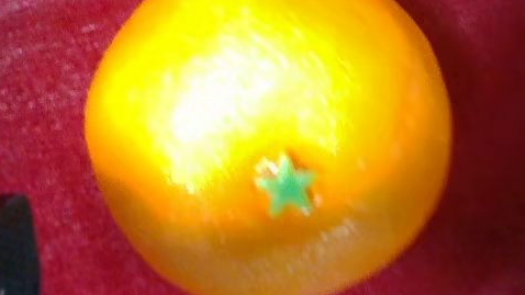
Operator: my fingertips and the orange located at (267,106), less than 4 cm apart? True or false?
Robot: True.
